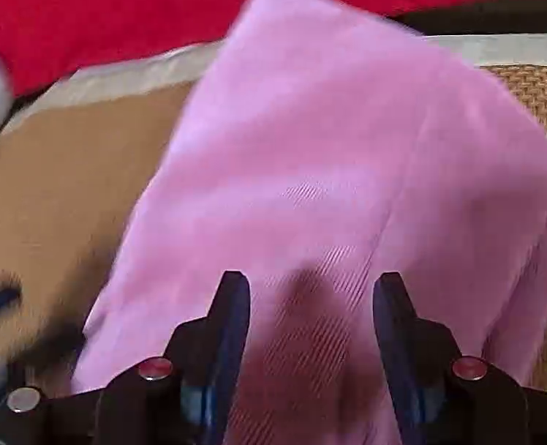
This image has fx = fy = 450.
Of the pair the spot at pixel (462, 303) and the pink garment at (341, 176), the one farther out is the pink garment at (341, 176).
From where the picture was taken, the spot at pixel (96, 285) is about 0.297 metres away.
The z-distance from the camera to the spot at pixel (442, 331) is 0.091 metres.
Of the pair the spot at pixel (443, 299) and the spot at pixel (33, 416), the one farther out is the spot at pixel (443, 299).
